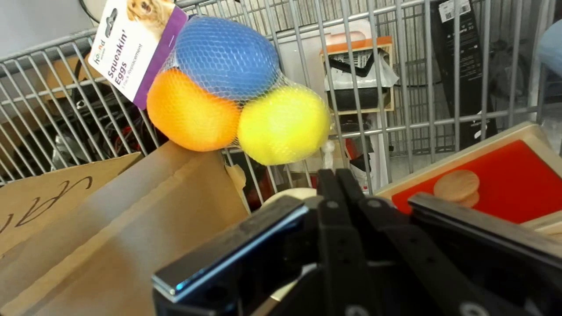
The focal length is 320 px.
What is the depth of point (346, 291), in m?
0.074
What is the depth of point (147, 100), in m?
0.284
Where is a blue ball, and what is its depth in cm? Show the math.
Location: (227, 58)
Opposite edges: (179, 33), (273, 83)
Size in pixels = √((273 - 179)² + (83 - 33)²) = 106 px
Actual size ≈ 8.1 cm
Depth = focal length · actual size / size in pixels = 320 · 8.1 / 106 = 24.5 cm
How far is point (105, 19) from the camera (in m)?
0.291
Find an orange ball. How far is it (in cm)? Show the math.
Location: (196, 117)
Opposite edges: (149, 90), (234, 139)
Size in pixels = √((234 - 149)² + (139 - 90)²) = 98 px
Actual size ≈ 8.2 cm
Depth = focal length · actual size / size in pixels = 320 · 8.2 / 98 = 26.8 cm
